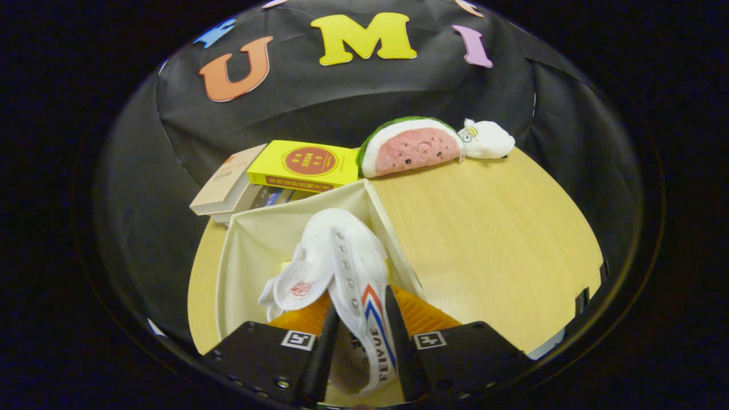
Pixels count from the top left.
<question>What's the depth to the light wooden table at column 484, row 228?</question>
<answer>31.6 cm</answer>
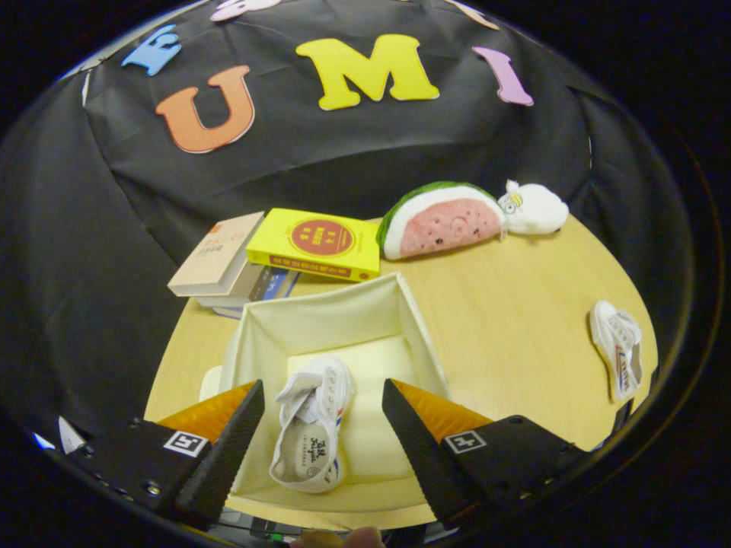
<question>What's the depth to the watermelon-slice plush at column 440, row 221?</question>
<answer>45.0 cm</answer>
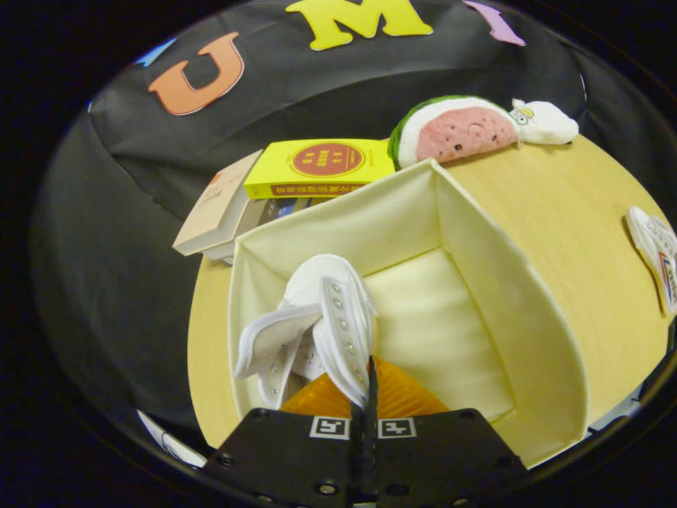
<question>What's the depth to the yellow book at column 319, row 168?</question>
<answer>35.7 cm</answer>
